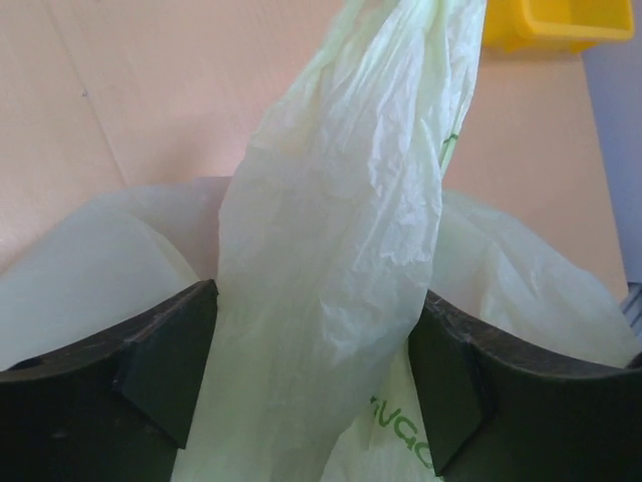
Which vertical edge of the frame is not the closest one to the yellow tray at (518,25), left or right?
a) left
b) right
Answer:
a)
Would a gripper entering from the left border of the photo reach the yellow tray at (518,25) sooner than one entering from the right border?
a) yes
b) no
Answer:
b)
